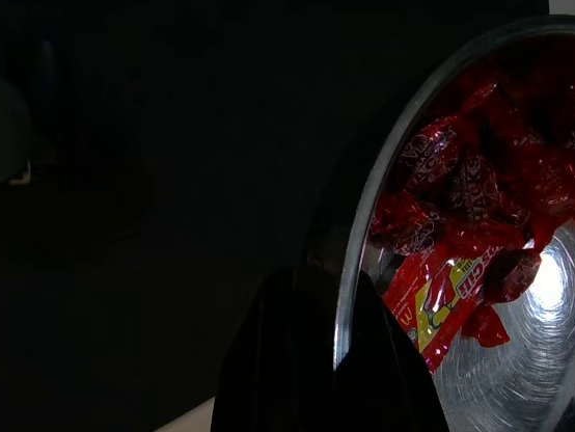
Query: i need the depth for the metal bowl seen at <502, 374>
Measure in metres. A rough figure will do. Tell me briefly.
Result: The metal bowl seen at <502, 374> sits 0.17 m from the camera.
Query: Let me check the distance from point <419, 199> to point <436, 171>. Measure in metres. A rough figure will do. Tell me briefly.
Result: The direct distance between point <419, 199> and point <436, 171> works out to 0.01 m.
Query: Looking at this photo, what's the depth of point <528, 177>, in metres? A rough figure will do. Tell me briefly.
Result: Measured from the camera, point <528, 177> is 0.15 m away.
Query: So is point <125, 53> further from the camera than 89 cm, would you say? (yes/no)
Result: No.
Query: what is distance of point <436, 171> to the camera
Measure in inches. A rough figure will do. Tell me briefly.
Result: Measured from the camera, point <436, 171> is 5 in away.
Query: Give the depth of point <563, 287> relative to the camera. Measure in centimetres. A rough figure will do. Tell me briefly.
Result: The estimated depth of point <563, 287> from the camera is 18 cm.
